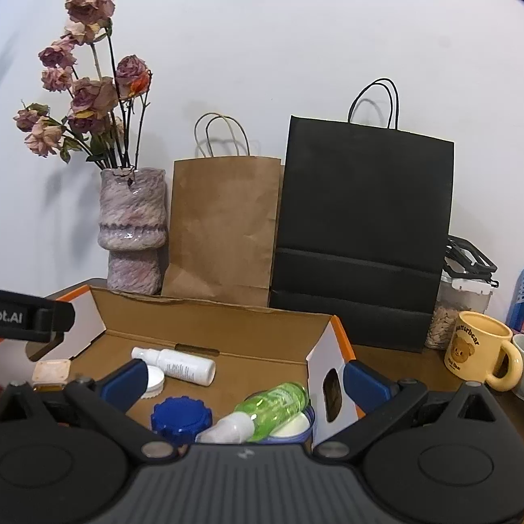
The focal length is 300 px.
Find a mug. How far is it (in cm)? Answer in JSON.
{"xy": [479, 339], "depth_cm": 31.0}
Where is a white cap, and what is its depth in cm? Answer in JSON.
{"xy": [236, 428], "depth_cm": 18.6}
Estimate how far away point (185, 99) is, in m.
0.511
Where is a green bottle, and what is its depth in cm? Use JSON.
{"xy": [265, 412], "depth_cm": 21.2}
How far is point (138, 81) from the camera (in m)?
0.303
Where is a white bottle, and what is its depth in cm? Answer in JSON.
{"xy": [190, 368], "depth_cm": 30.0}
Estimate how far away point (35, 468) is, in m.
0.040
